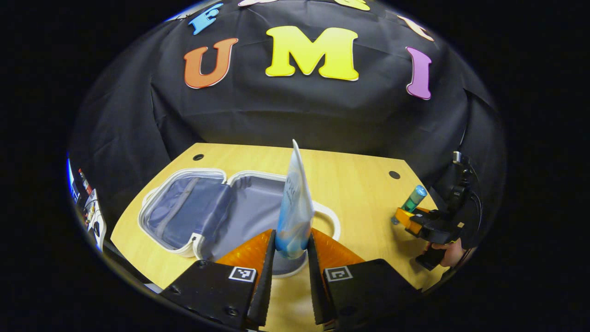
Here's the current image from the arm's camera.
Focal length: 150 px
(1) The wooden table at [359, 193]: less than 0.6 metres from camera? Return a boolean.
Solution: True
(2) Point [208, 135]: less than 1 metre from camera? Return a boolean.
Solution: True
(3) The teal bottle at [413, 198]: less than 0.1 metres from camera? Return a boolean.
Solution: False
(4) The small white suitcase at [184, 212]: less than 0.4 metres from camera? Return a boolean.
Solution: True
